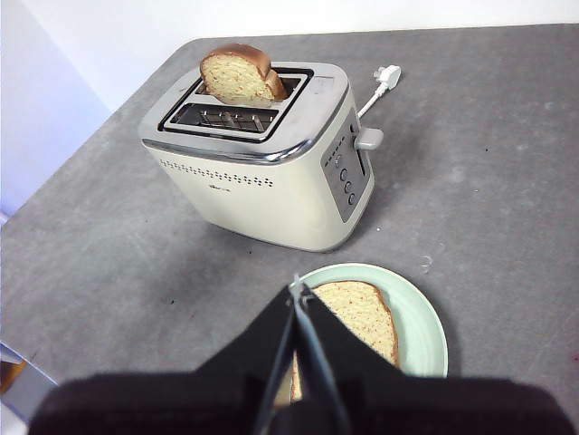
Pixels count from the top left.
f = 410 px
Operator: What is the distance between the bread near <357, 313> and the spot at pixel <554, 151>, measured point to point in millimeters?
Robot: 316 mm
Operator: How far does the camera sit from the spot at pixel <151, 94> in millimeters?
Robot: 948 mm
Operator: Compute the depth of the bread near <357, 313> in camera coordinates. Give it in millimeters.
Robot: 432 mm
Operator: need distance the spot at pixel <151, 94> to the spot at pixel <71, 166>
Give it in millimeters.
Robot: 239 mm
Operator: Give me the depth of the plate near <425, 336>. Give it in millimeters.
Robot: 408 mm
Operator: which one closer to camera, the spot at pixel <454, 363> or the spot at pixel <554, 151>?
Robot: the spot at pixel <454, 363>
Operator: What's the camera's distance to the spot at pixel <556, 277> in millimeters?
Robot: 410 mm
